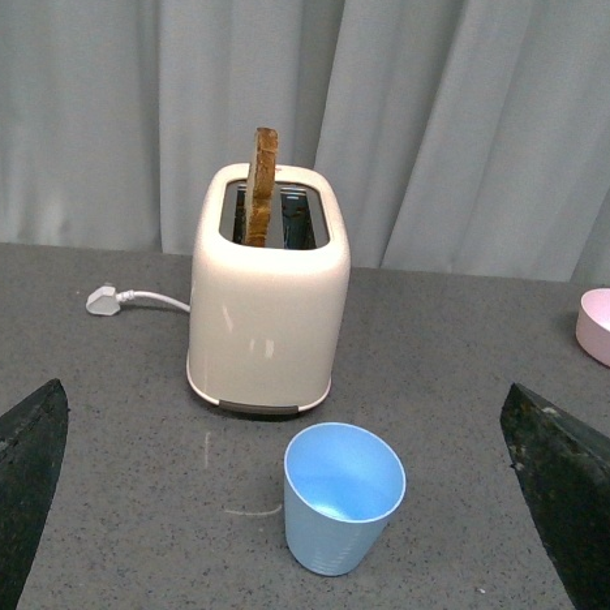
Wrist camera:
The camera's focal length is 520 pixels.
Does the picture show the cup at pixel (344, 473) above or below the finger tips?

Below.

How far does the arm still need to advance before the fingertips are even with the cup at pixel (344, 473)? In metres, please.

0.19 m.

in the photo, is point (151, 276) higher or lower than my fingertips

Higher.

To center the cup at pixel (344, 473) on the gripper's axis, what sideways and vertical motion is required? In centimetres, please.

7 cm right and 23 cm down.

